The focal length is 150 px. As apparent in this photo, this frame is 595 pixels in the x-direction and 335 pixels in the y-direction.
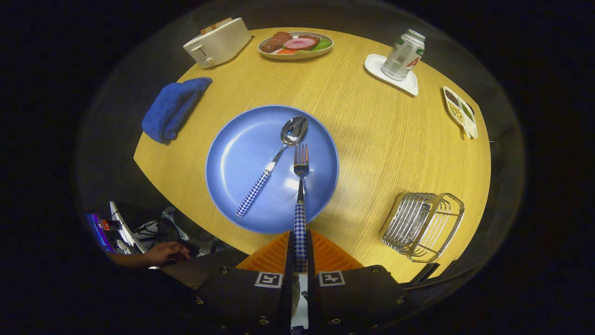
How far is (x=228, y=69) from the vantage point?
0.910 feet

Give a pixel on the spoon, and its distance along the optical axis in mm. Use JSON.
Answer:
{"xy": [274, 160], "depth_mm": 229}

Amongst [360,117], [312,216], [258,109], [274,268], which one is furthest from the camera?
[360,117]

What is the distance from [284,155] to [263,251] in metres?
0.166

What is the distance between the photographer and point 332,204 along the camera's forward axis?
0.223 meters

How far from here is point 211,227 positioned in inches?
9.29

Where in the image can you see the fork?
(301, 196)

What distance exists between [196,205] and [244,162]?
0.147 metres

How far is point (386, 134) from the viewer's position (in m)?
0.229

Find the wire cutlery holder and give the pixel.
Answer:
[423, 225]

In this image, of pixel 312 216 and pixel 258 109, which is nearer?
pixel 312 216

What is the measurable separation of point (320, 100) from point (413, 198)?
0.240 metres

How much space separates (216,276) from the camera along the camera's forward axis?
5.4cm

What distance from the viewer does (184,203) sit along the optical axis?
24.6 cm

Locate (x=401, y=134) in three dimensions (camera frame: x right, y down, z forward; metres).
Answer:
(0.184, -0.083, 0.226)

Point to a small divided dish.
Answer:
(459, 111)

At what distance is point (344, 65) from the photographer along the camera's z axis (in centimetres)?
25.5

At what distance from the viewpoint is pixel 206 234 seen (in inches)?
23.03

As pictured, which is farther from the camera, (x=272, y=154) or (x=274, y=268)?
(x=272, y=154)

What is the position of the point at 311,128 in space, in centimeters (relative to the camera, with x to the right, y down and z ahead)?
(1.6, -8.0, 22.5)

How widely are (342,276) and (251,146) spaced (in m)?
0.231

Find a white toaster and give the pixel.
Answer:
(217, 43)

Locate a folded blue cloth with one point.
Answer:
(173, 107)
